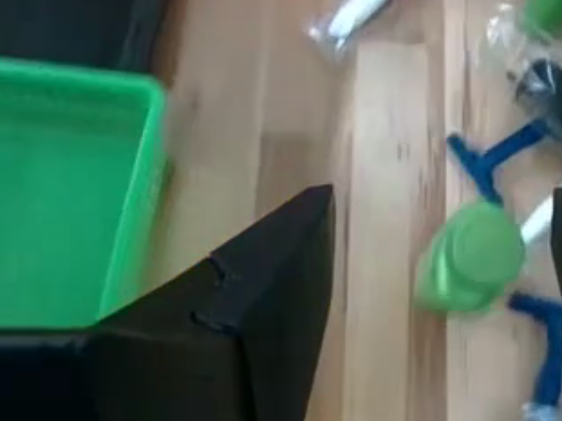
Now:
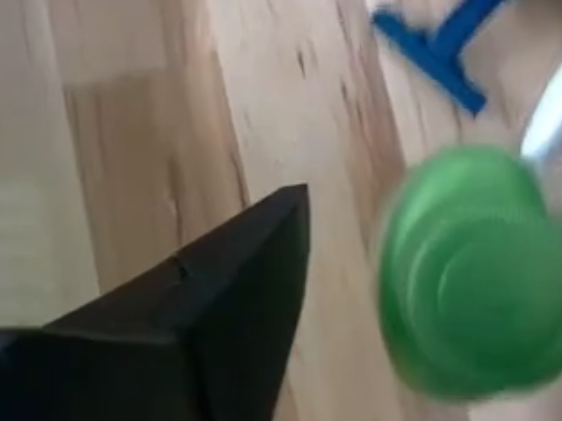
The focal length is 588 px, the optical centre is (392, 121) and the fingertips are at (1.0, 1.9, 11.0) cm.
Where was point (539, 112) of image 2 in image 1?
[533, 217]
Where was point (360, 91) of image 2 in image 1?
[430, 178]
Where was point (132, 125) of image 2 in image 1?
[294, 162]
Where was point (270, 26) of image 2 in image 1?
[387, 128]
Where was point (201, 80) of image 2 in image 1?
[340, 148]
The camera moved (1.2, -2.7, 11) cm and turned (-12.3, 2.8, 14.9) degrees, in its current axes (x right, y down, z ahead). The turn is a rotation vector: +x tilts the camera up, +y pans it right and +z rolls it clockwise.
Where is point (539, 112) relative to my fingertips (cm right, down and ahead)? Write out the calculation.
In image 1: (533, 217)
Lens distortion: small
Without the rotation = (533, 217) rotated by (12.3, -2.8, -14.9) degrees = (506, 56)
Parallax in y = 56 − 112 = -56 px
Pixels from centre = 56 − 121 = -65 px
Depth = (focal length × move down − pixels from centre × move ahead) / parallax = (588 × (-2.7) − (-65) × 11) / (-56) = (-1587.6 − (-715)) / (-56) = -872.6 / (-56) = 15.6 cm
Right of the camera = (x − centre x) × depth / focal length = (539 − 392) × 15.6 / 588 = 3.9 cm
Down from the camera = (y − centre y) × depth / focal length = (112 − 121) × 15.6 / 588 = -0.2 cm
From the fingertips = (right, down, depth) − fingertips = (3.9, -0.2, 15.6) − (1.0, 1.9, 11.0) = (2.9, -2.1, 4.6) cm
Is that point where the fingertips would close? no
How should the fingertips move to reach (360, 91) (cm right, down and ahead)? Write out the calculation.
In image 1: (430, 178)
Lens distortion: small
Without the rotation = (430, 178) rotated by (12.3, -2.8, -14.9) degrees = (398, 45)
Parallax in y = 45 − 91 = -46 px
Pixels from centre = 45 − 121 = -76 px
Depth = (focal length × move down − pixels from centre × move ahead) / parallax = (588 × (-2.7) − (-76) × 11) / (-46) = (-1587.6 − (-836)) / (-46) = -751.6 / (-46) = 16.3 cm
Right of the camera = (x − centre x) × depth / focal length = (360 − 392) × 16.3 / 588 = -0.9 cm
Down from the camera = (y − centre y) × depth / focal length = (91 − 121) × 16.3 / 588 = -0.8 cm
From the fingertips = (right, down, depth) − fingertips = (-0.9, -0.8, 16.3) − (1.0, 1.9, 11.0) = (-1.9, -2.7, 5.3) cm
Is that point where the fingertips would close? no
